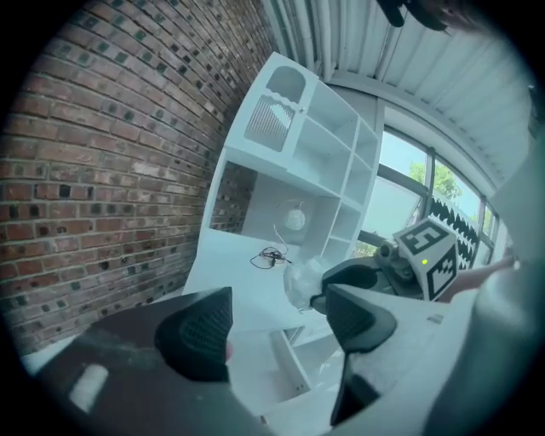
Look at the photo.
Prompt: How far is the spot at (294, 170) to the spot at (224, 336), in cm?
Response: 62.5 cm

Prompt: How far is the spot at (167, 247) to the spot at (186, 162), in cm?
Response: 46.5 cm

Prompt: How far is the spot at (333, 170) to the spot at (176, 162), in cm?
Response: 92.2 cm

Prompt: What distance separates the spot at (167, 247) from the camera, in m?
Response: 0.573 m

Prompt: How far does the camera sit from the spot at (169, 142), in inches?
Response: 16.2 in

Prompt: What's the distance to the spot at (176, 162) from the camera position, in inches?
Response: 19.1 in

